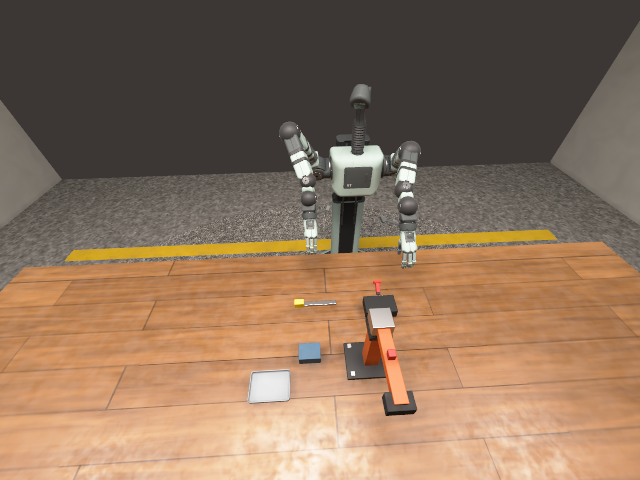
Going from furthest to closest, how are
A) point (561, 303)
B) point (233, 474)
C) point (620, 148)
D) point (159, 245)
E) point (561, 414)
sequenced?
point (620, 148)
point (159, 245)
point (561, 303)
point (561, 414)
point (233, 474)

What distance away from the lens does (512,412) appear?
33.71 inches

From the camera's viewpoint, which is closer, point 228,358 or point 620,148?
point 228,358

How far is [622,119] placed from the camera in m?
2.900

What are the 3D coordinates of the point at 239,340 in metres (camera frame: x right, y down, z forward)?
(-0.316, 0.395, 1.041)

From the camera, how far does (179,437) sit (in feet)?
2.682

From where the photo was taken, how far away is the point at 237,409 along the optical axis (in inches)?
34.26

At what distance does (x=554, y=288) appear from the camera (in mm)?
1203

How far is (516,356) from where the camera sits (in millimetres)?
985

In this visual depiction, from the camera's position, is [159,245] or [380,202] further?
[380,202]

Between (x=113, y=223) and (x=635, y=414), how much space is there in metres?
3.938

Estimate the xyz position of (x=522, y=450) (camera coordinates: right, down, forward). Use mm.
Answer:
(601, 625, 786)

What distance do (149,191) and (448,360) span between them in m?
3.707

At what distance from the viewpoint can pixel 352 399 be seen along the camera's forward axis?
88.8 cm

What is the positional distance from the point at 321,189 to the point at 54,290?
261.5cm

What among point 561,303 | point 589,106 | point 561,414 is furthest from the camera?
point 589,106

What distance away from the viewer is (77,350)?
1019 millimetres

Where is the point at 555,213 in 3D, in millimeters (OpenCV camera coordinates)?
(2625, -295, 2952)

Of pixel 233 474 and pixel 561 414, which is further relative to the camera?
pixel 561 414

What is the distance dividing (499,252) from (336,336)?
973 millimetres

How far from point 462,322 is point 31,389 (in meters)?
1.606

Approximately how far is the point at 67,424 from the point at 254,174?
3.166 metres

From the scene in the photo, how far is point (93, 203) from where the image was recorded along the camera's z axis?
10.439ft
